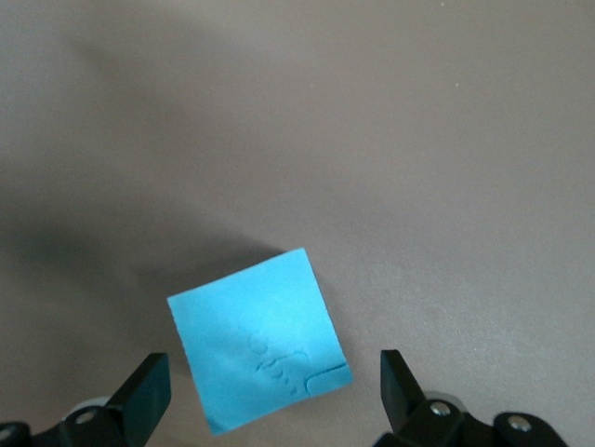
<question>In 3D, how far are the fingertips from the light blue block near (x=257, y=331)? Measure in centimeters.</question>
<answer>About 2.3 centimeters</answer>
